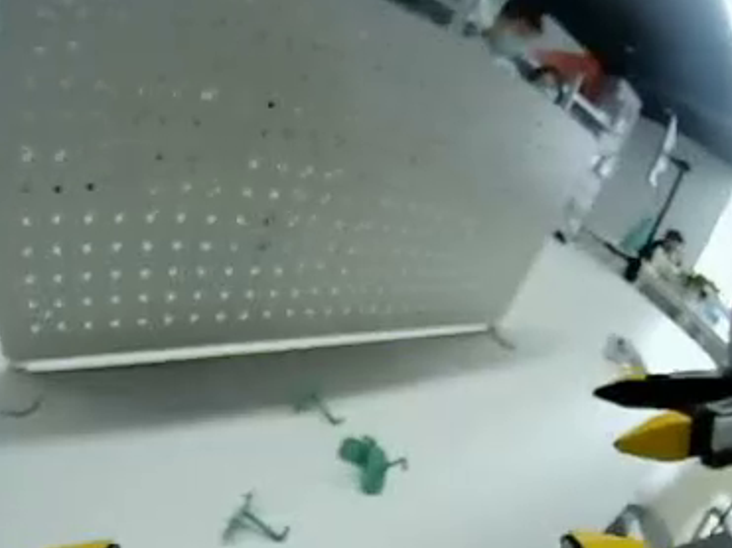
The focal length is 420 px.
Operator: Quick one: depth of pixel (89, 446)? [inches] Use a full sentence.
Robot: Pixel (89, 446) lies at roughly 10.3 inches from the camera.
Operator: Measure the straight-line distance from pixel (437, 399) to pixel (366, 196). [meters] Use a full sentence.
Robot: The 3D distance between pixel (437, 399) and pixel (366, 196) comes to 0.250 meters.
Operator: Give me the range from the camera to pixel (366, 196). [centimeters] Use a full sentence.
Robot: The distance from the camera to pixel (366, 196) is 41.0 centimeters.
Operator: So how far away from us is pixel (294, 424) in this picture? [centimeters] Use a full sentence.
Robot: From where the picture was taken, pixel (294, 424) is about 36.9 centimeters away.
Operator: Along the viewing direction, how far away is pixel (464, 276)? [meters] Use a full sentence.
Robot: Pixel (464, 276) appears at a camera distance of 0.578 meters.
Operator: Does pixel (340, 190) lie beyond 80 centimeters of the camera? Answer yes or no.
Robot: no
